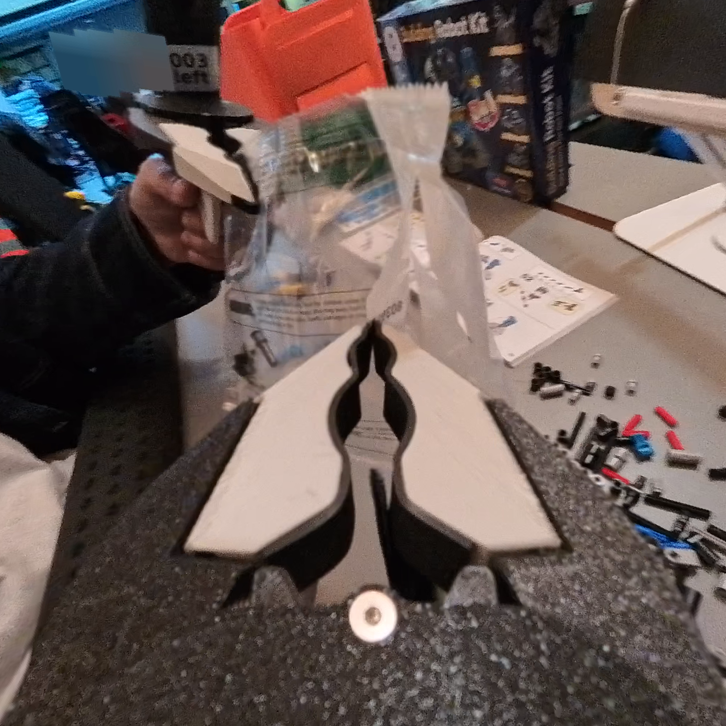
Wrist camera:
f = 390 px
> Of the two, the kit box at (492, 85) and the torn white strip at (421, 181), which is closest to the camera?
the torn white strip
> Where along the depth axis is the spot at pixel (699, 214), counting from the camera? Report lengths in inches.
15.6 inches
> what is distance of the orange case at (310, 49) to the camera
Report lengths in inches.
31.0 inches
